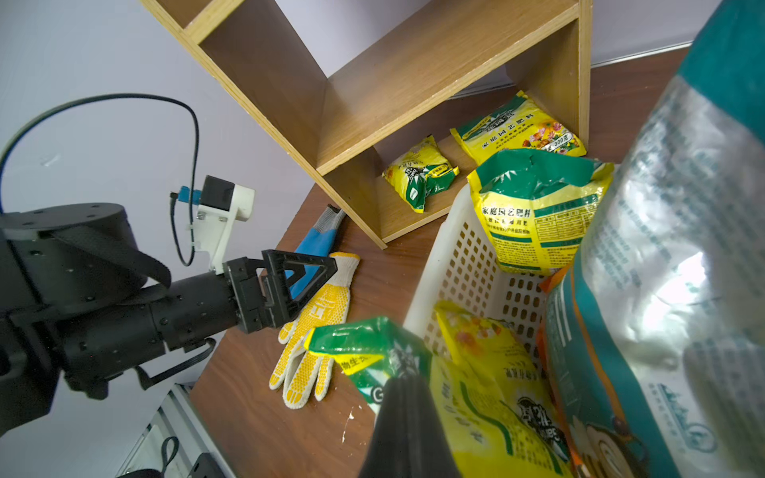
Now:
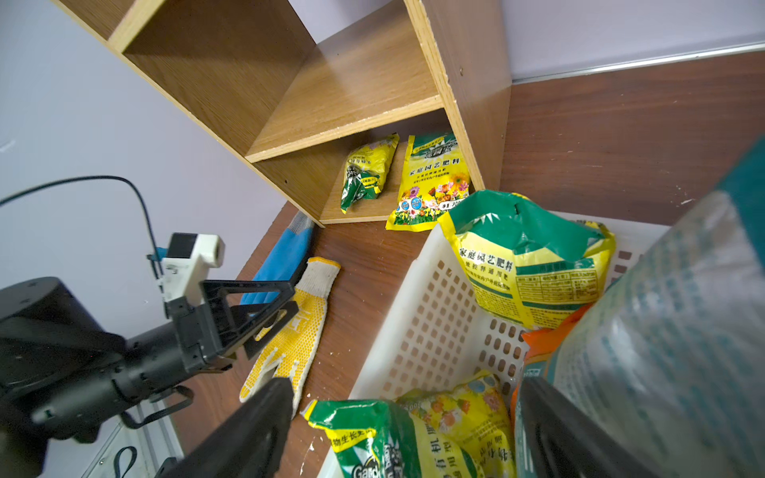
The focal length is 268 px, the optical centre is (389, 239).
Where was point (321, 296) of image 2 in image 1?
[343, 285]
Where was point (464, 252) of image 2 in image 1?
[486, 210]
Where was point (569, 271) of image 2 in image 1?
[578, 207]
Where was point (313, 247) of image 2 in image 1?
[336, 245]
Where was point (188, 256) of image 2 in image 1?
moved
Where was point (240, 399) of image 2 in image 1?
[271, 387]
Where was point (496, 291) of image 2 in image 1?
[517, 238]
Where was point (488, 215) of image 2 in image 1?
[506, 173]
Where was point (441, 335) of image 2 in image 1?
[469, 289]
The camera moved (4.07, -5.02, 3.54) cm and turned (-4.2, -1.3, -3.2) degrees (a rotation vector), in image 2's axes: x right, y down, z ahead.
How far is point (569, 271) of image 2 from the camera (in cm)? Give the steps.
Same point in image 1: (578, 207)
Lens distortion: small
Corrected for the turn = (578, 207) rotated by (4.2, 1.3, 3.2) degrees = (591, 197)
Parallax in y = 197 - 271 = -74 px
Pixels from centre = 197 - 239 = -42 px
Depth = (focal length · move down - pixels from centre · move ahead) / parallax = (268 · (-5.02) - (-42) · 3.54) / (-74) = (-1345.36 - (-148.68)) / (-74) = -1196.68 / (-74) = 16.2 cm
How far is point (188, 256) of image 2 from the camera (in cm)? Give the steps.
Same point in image 1: it moved, so can't triangulate
Depth by eye ≈ 28.3 cm
